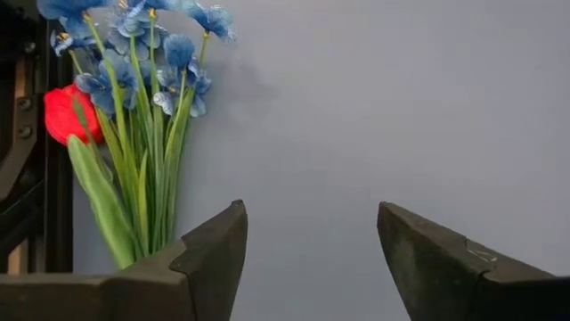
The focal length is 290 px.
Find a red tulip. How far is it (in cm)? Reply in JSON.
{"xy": [68, 112], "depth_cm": 18.3}
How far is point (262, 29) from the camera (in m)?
0.202
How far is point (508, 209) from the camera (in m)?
0.162
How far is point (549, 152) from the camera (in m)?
0.163
